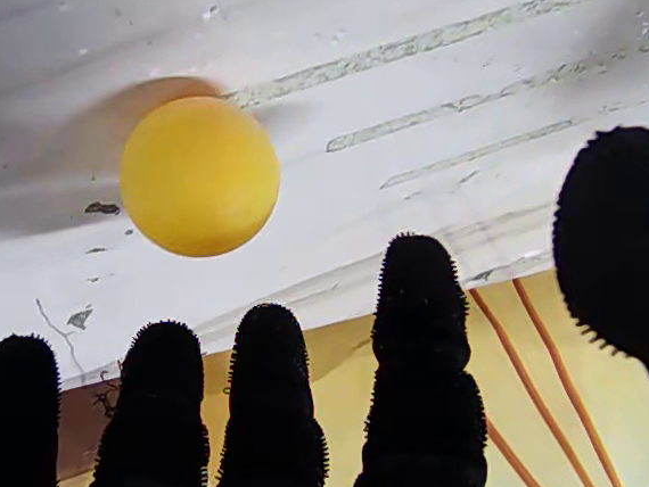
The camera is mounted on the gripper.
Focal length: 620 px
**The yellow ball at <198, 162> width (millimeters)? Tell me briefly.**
Probably around 39 mm.

